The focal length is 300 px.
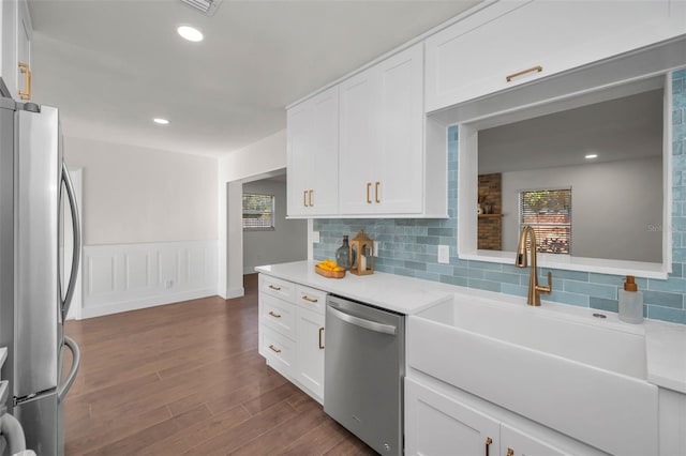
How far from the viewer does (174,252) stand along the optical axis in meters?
4.73

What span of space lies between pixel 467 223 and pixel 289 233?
6448mm

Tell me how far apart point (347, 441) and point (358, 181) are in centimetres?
168

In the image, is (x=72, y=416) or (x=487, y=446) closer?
(x=487, y=446)

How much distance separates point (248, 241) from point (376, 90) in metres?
5.86

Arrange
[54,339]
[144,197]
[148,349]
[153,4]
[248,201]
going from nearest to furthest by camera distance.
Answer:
1. [54,339]
2. [153,4]
3. [148,349]
4. [144,197]
5. [248,201]

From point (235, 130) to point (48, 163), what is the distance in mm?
2758

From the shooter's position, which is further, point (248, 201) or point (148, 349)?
point (248, 201)

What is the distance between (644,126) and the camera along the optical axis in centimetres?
319

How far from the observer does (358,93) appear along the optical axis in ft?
7.02

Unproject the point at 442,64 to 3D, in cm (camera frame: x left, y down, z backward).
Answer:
(-56, -93, -167)

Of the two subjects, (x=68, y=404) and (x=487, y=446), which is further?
(x=68, y=404)

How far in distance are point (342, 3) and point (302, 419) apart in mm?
2510

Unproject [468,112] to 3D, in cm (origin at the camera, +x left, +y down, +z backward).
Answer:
(-75, -68, -175)

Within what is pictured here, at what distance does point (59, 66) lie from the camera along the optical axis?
2.12m

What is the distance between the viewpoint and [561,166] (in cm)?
506

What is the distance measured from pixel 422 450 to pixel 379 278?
3.39 ft

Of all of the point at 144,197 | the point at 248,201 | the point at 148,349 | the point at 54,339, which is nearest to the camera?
the point at 54,339

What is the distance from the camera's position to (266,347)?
2.62 meters

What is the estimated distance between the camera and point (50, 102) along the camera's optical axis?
107 inches

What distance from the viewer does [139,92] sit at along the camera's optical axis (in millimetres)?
2559

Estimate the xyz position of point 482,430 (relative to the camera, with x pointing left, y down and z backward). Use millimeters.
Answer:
(-568, 825, -1200)

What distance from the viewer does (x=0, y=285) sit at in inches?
36.8
